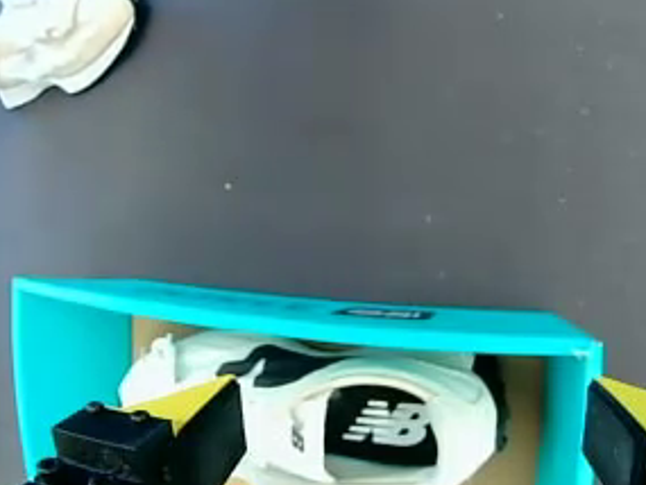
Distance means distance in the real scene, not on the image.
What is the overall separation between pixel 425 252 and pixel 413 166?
0.214ft

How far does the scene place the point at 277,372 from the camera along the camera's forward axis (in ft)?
0.943

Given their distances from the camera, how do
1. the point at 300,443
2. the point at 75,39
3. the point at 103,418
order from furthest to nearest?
the point at 75,39
the point at 300,443
the point at 103,418

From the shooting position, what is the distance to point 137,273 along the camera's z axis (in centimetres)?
43.2

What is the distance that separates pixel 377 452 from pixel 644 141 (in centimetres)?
29.3

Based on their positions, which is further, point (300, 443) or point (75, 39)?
point (75, 39)

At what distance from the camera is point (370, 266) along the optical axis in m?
0.356

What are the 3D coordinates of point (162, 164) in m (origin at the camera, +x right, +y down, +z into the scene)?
(-0.154, -0.070, 0.431)

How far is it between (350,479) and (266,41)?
0.354 meters

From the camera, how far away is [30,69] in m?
0.442

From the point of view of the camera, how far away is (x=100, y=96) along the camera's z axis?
18.60 inches

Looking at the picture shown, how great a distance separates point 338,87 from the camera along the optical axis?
37.6cm

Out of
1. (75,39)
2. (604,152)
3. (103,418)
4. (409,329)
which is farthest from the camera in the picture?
(75,39)

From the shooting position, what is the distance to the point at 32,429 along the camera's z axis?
30.2cm

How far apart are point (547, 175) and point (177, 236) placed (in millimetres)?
312

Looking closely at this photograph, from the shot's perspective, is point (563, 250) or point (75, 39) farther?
point (75, 39)

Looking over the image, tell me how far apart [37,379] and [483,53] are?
1.417 ft

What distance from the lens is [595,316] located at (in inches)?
11.73

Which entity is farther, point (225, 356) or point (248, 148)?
point (248, 148)

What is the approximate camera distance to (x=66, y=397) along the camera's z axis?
34.2 cm

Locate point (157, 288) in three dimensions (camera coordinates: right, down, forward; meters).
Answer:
(-0.135, 0.038, 0.371)

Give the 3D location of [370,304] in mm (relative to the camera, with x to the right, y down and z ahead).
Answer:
(33, 45, 340)

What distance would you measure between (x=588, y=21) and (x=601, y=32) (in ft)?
0.048
